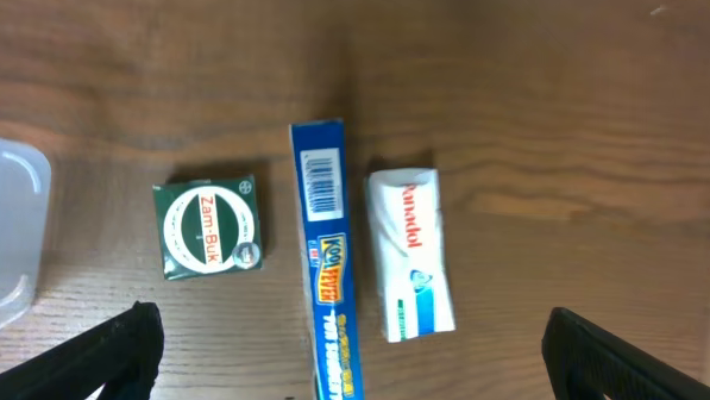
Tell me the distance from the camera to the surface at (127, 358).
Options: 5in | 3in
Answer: 3in
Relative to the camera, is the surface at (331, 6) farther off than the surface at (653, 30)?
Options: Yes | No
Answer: No
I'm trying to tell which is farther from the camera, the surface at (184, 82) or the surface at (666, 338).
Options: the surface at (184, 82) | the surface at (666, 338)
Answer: the surface at (666, 338)
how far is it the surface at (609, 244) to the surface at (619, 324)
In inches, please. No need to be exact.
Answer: 3in.
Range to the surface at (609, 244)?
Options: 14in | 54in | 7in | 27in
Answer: 14in
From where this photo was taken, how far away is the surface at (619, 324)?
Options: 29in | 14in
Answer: 14in
